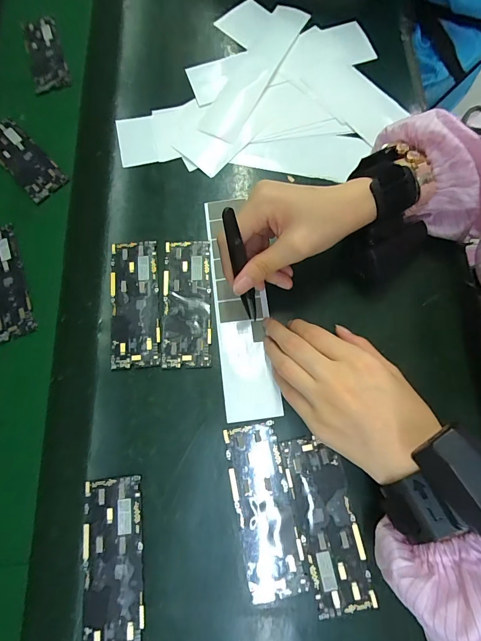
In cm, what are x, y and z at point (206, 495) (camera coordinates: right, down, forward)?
(-2.8, 14.2, 27.6)

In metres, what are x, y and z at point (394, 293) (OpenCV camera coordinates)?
(0.144, -0.025, 0.318)

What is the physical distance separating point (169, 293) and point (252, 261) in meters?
0.10

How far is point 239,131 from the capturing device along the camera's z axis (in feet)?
1.22

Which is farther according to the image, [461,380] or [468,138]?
[461,380]

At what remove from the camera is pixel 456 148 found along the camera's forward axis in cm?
25.2

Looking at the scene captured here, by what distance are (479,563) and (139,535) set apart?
0.754 feet

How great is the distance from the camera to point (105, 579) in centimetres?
25.8

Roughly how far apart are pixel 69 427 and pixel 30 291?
0.458 ft

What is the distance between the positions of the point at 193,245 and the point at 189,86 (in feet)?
0.68

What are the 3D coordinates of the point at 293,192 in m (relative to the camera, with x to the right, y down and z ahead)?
(0.039, -0.095, 0.252)

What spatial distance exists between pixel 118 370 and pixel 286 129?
30.7 cm

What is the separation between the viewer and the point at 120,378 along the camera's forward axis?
302 millimetres

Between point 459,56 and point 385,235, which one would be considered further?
point 459,56

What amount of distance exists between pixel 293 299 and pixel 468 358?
0.16 meters

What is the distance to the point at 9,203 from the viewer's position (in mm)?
363

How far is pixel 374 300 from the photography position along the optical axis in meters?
0.32

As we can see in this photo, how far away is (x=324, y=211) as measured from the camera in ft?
0.81

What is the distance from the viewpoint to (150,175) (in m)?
0.36

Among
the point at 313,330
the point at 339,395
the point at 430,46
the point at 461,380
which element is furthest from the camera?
the point at 430,46

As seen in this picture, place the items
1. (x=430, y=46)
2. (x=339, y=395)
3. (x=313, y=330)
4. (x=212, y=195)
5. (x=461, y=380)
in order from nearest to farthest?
(x=339, y=395), (x=313, y=330), (x=461, y=380), (x=212, y=195), (x=430, y=46)

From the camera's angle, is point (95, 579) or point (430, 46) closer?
point (95, 579)

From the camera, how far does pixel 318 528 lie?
0.27m
